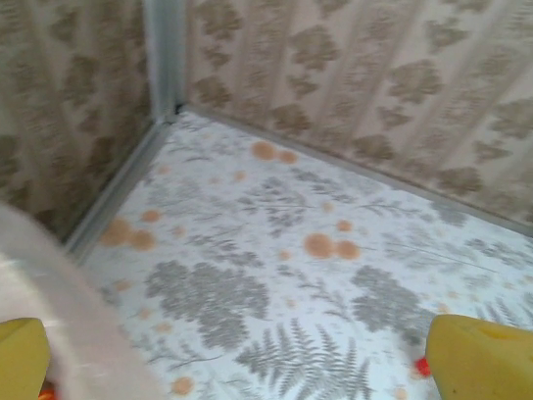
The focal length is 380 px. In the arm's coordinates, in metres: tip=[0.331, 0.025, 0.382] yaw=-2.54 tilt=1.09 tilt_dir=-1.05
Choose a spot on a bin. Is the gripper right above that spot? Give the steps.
Bin: at (60, 292)
Where the gripper would land: below the image
Error right in the image ≈ -0.068 m
Error up in the image ≈ 0.036 m
Image right, in the arm's axes = (cos(yaw), sin(yaw)) = (cos(-2.54), sin(-2.54)) = (-0.824, -0.566)
Image up, in the arm's axes = (-sin(yaw), cos(yaw)) = (0.566, -0.824)
Move = error right · image right + error up · image up = -0.068 · (-0.824, -0.566) + 0.036 · (0.566, -0.824) = (0.076, 0.009) m
New position = tip + move = (0.331, 0.025) + (0.076, 0.009) = (0.407, 0.034) m
Distance to move = √(0.076² + 0.009²) = 0.077 m
Lined up (within 0.02 m)? 0.077 ≥ 0.02, so no
